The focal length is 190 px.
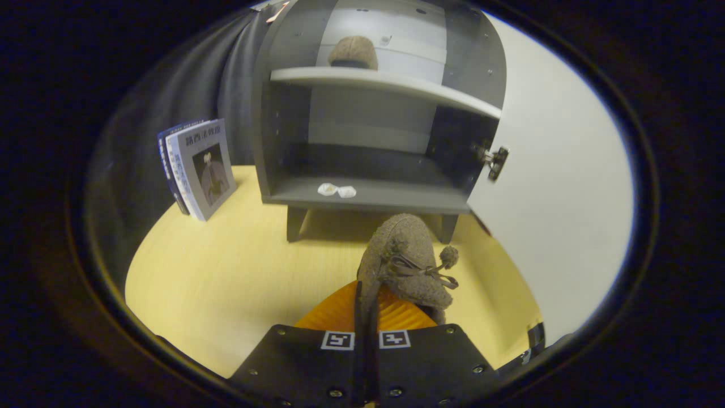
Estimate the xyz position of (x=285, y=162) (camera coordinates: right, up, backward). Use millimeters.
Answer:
(-141, 95, -288)

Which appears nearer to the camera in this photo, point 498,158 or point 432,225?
point 498,158

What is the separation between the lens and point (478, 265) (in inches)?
13.52

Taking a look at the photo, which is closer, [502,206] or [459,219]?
[502,206]

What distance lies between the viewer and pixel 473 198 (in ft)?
0.921

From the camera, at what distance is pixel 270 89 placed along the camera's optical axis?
161 millimetres

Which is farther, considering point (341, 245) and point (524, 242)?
point (341, 245)

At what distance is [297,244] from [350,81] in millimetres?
326

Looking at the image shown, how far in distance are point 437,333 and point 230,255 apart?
14.33 inches

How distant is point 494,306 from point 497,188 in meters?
0.261

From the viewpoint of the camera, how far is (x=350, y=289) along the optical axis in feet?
0.417

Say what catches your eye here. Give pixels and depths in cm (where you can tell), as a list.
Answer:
- brown fuzzy shoe (405, 255)
- grey shoe cabinet (374, 124): 44.7 cm
- yellow wooden floor (226, 272): 24.4 cm

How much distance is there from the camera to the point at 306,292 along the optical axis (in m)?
0.256

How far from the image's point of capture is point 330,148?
431 millimetres

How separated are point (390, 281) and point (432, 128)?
503 millimetres

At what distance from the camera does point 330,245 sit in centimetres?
34.6

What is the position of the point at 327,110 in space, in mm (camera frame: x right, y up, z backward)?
(-101, 295, -403)

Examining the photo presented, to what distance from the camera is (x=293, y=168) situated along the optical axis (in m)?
0.312
